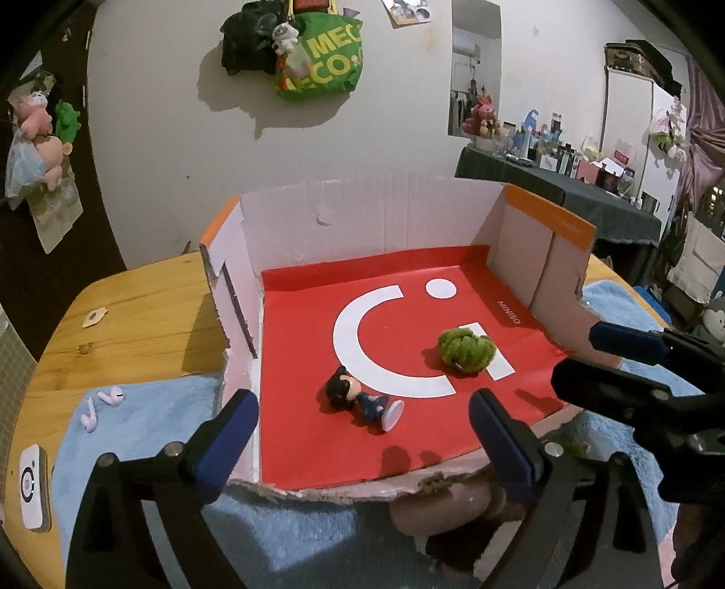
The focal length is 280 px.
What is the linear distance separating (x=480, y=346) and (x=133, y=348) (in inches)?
13.31

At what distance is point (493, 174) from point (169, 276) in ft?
3.916

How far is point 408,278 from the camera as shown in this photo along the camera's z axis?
11.54 inches

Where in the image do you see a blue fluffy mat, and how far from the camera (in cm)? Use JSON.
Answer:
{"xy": [150, 422], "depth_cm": 16.0}

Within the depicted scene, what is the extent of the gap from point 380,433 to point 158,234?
1.464 m

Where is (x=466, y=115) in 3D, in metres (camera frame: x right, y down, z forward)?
(0.511, -0.982, 1.045)

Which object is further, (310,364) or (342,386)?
(310,364)

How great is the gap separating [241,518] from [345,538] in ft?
0.203

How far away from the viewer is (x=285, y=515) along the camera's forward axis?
0.410ft

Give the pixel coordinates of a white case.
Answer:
(32,487)

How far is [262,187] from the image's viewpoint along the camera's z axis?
1099mm

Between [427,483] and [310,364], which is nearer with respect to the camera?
[427,483]

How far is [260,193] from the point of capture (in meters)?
0.215

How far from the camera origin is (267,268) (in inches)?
10.19

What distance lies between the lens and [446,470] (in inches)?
4.58

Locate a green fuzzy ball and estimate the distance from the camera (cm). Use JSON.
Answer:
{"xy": [466, 350], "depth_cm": 18.7}

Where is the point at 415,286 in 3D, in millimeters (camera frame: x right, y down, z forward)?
(55, -29, 284)

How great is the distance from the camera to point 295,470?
5.55 inches

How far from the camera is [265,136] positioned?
95.1 centimetres

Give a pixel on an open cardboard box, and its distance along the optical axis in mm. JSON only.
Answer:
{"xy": [399, 218], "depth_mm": 263}

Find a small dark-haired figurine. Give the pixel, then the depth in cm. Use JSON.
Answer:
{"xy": [360, 399], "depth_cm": 16.4}

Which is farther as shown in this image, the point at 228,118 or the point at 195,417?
the point at 228,118
